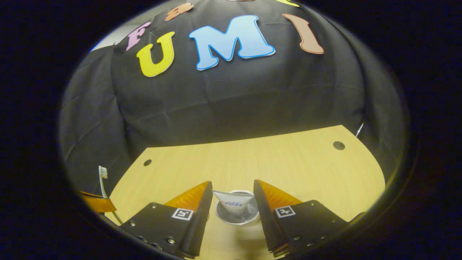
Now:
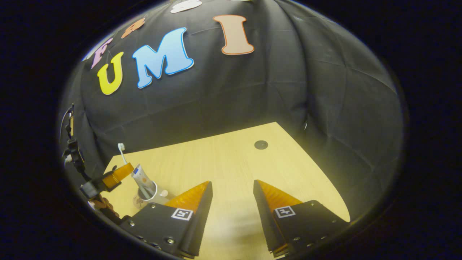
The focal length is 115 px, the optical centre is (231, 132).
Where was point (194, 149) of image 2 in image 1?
[270, 147]
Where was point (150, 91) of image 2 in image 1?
[214, 74]
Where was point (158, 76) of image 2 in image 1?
[228, 57]
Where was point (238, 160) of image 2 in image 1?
[323, 161]
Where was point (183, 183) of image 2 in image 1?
hidden
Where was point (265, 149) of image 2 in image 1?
[343, 150]
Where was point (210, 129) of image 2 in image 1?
[283, 126]
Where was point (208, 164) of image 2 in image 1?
[293, 165]
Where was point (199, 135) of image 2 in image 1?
[268, 132]
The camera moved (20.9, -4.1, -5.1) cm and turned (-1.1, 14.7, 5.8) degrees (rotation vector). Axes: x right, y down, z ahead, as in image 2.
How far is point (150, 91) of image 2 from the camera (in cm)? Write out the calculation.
Same point in image 1: (214, 74)
Lens distortion: too large to triangulate
Depth by eye ≈ 44.2 cm
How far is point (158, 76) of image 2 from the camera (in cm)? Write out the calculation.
Same point in image 1: (228, 57)
Lens distortion: too large to triangulate
Depth by eye ≈ 41.1 cm
